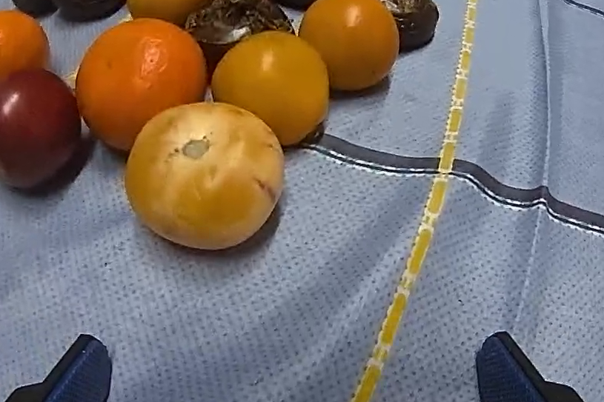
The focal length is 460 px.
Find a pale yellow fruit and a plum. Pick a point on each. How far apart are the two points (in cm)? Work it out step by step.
Pale yellow fruit: pixel (205, 175), depth ≈ 11.0 cm
Plum: pixel (27, 129), depth ≈ 12.1 cm
Gap in the image plane ≈ 6.2 cm
Depth gap = 12.1 − 11.0 = 1.1 cm
Straight-line distance = √(gap in the image plane² + depth gap²) = √(6.2² + 1.1²) = 6.3 cm
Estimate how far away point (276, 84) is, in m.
0.131
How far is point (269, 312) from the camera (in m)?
0.119
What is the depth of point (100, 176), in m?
0.146
